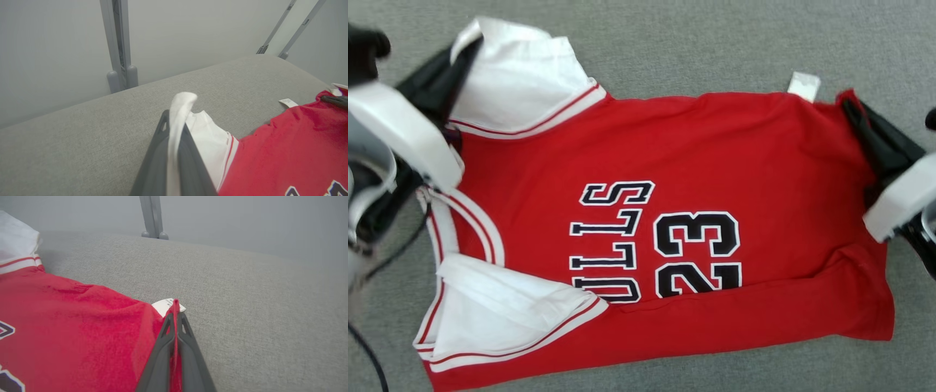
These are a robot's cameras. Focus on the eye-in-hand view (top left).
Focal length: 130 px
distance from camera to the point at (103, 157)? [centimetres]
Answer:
Approximately 16.9 centimetres.
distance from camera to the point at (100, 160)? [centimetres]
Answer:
Approximately 16.6 centimetres.
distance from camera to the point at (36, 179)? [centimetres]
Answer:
Approximately 13.9 centimetres.
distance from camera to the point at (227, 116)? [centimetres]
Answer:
Approximately 25.9 centimetres.
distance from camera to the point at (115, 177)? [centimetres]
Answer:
Approximately 15.3 centimetres.
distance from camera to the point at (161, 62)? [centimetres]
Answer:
Approximately 48.5 centimetres.
